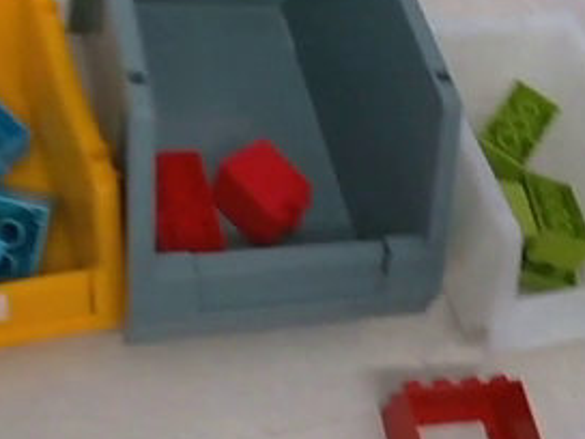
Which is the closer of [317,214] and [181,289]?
[181,289]

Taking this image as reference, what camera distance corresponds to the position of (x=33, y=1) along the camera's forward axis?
0.399m

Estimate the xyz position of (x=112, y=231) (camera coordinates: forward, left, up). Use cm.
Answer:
(35.7, 7.7, -0.5)

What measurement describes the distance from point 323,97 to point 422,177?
119 mm

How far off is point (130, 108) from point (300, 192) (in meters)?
0.127

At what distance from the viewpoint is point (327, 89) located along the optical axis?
0.496 m

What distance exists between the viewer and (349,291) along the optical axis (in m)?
0.395

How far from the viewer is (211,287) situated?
14.45 inches

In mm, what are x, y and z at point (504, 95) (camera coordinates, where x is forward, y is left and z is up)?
(532, -131, 76)

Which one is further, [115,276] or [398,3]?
[398,3]

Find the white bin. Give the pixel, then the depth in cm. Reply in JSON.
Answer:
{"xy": [562, 319], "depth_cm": 43.4}

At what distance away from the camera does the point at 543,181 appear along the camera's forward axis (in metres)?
0.507

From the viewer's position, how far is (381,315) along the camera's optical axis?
0.414 metres

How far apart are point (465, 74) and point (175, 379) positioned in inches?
9.91

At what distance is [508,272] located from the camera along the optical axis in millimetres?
407

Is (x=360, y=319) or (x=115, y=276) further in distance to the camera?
(x=360, y=319)

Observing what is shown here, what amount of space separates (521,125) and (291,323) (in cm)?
19.7

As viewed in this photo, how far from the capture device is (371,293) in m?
0.400
